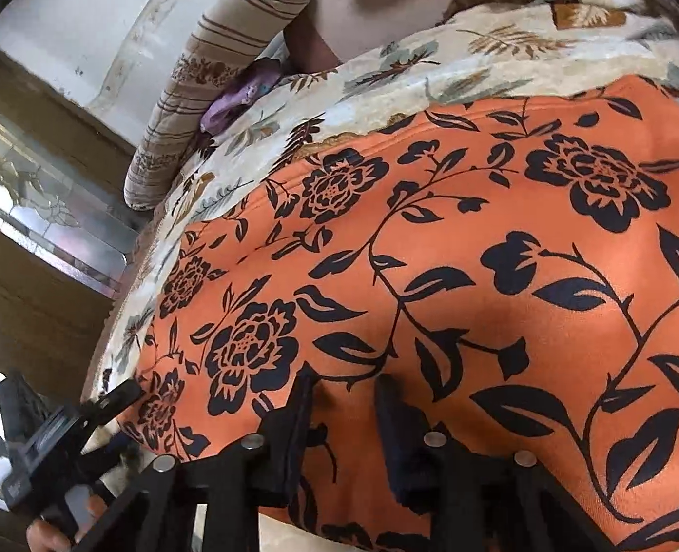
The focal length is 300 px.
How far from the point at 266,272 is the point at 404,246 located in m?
0.094

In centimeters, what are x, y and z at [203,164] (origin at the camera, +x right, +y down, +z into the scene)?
(-30.2, -25.7, 59.1)

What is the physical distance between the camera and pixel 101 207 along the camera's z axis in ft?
2.778

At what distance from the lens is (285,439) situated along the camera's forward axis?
8.0 cm

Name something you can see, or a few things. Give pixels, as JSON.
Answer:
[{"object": "striped bolster", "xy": [220, 58]}]

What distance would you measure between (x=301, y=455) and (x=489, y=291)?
0.086m

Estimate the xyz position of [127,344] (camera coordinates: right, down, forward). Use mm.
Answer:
(-327, 97, 367)

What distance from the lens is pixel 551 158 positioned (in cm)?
11.6

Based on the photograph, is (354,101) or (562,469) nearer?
(562,469)

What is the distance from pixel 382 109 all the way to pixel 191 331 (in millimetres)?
275

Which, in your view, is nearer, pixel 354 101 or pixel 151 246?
pixel 354 101

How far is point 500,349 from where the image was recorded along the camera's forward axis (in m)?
0.090

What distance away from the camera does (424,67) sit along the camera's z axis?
28.5 cm

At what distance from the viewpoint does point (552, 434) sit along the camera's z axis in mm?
67

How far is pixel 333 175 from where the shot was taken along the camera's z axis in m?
0.218

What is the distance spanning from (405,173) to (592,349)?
13.9 centimetres

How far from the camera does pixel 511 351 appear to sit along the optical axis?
3.46 inches

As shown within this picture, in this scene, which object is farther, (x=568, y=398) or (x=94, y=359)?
(x=94, y=359)
